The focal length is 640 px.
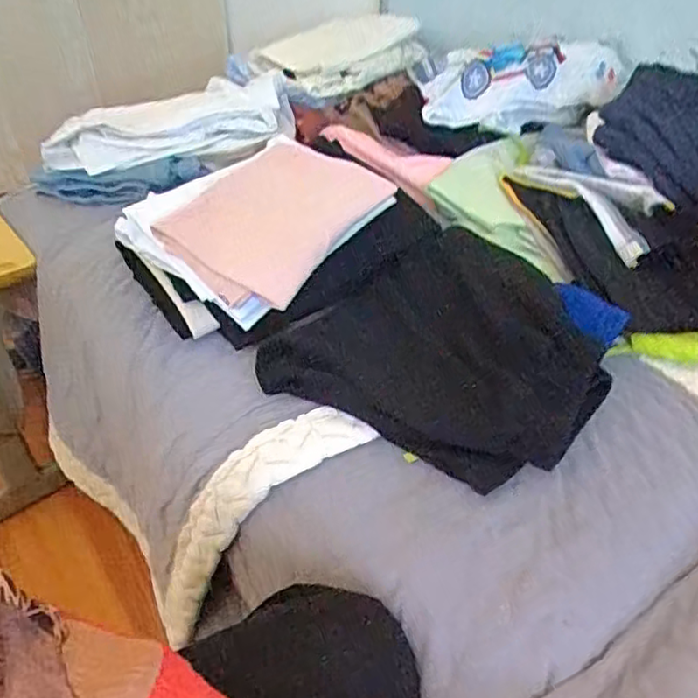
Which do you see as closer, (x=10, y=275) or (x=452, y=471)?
(x=452, y=471)

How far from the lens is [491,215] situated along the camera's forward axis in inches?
26.11

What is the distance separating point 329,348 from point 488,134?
42.2cm

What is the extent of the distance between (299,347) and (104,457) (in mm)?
327

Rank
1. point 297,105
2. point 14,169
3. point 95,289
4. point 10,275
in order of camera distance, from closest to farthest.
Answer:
1. point 95,289
2. point 10,275
3. point 297,105
4. point 14,169

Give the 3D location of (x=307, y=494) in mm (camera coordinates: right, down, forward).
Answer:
(-30, 107, 471)

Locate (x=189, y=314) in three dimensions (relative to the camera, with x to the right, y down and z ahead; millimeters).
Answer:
(-143, -31, 577)

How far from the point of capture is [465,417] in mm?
488

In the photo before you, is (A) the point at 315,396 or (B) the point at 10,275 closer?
(A) the point at 315,396

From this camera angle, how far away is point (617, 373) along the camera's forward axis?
540mm

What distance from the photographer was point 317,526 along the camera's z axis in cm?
46.1

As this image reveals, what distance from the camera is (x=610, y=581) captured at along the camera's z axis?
413 millimetres

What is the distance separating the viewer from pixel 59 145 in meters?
0.768

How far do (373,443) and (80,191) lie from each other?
52.8cm

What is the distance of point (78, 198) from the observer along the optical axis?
0.794m

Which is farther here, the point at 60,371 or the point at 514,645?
the point at 60,371

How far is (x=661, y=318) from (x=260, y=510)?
0.411m

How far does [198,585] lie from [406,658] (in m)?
0.233

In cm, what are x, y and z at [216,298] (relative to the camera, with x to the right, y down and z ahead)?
(-11.6, -4.4, 56.0)

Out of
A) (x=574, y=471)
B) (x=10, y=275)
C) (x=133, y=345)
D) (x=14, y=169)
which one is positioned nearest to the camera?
(x=574, y=471)

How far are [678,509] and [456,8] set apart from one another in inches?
36.66

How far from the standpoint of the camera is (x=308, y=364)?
1.708 feet

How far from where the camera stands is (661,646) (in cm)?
39.5
